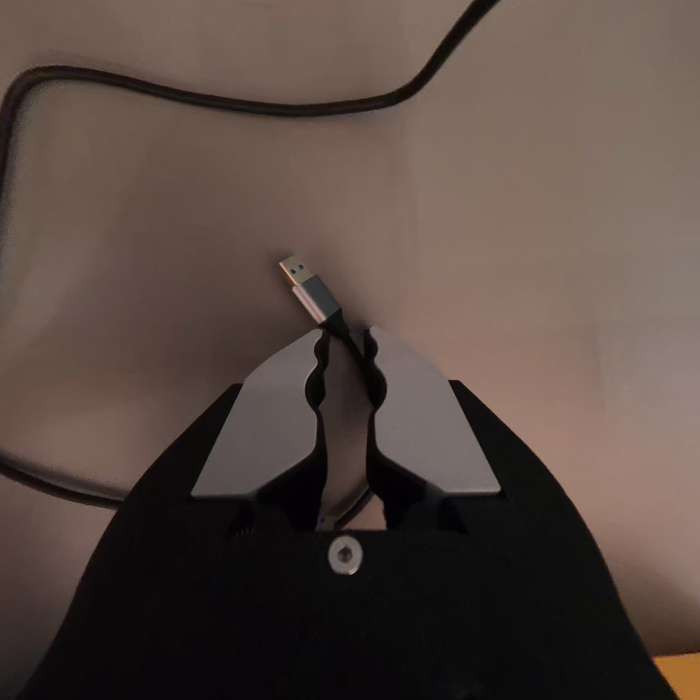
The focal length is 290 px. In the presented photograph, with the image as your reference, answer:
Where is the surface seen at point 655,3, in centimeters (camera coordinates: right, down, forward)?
(13.9, -15.8, 13.4)

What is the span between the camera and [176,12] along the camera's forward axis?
0.440 feet

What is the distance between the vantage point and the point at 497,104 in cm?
13.8

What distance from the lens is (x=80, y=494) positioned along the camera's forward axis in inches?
6.03

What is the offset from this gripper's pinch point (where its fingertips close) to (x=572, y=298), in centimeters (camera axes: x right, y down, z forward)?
(11.3, -1.9, 0.2)

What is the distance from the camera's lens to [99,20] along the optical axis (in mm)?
134

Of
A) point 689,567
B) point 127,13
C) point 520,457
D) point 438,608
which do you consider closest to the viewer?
point 438,608

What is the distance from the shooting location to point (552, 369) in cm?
15.1

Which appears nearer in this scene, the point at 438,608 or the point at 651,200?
the point at 438,608

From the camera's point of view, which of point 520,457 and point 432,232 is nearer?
point 520,457

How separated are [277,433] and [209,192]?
127 mm

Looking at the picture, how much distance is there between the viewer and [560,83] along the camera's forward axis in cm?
13.7

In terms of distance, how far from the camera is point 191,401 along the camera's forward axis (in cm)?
15.2

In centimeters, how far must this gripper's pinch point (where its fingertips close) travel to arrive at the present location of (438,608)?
11.2

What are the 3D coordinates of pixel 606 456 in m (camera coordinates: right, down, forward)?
(0.135, 0.056, 0.155)

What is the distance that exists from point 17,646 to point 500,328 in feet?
1.042

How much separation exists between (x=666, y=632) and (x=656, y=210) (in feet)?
0.746

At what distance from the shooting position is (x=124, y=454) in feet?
0.509

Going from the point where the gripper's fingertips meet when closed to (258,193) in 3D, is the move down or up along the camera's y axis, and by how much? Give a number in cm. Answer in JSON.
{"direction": "up", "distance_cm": 6.9}

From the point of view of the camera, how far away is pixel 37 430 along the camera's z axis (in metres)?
0.154

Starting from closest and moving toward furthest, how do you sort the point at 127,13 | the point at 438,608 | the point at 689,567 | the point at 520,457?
the point at 438,608, the point at 520,457, the point at 127,13, the point at 689,567

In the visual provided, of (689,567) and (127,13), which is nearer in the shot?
(127,13)

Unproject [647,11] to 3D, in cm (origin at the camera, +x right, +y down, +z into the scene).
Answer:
(13.6, -15.5, 13.4)

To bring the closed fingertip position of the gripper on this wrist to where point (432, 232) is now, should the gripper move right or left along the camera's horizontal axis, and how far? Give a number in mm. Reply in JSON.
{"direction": "right", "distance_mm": 42}

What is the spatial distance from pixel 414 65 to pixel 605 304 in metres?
0.148

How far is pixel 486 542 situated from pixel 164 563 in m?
0.059

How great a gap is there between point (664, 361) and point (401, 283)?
0.461 feet
